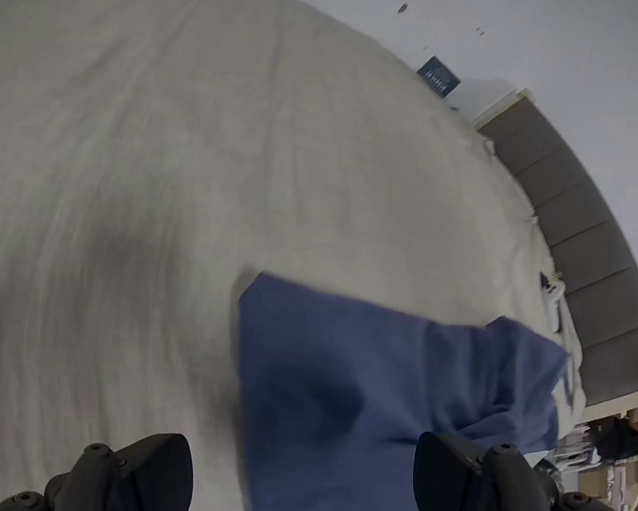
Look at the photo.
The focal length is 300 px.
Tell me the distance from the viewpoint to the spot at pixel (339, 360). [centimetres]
15.5 cm.

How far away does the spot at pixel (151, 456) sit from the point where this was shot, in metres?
0.063 m.

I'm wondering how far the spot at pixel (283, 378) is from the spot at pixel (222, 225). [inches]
3.5 in.

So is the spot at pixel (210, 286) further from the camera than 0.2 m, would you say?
No.

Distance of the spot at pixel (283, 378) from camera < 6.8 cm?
No.

